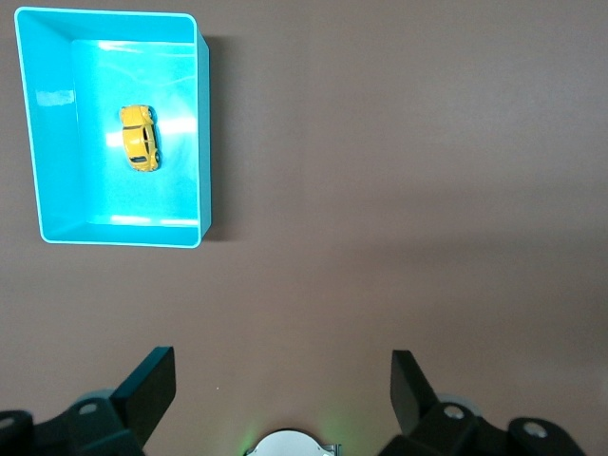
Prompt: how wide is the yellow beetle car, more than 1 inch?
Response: yes

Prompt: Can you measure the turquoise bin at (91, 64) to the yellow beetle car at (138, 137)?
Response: 5.6 inches

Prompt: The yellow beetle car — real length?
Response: 4.1 inches

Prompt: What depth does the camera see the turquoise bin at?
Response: 23.1 inches

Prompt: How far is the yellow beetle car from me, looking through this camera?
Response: 22.9 inches

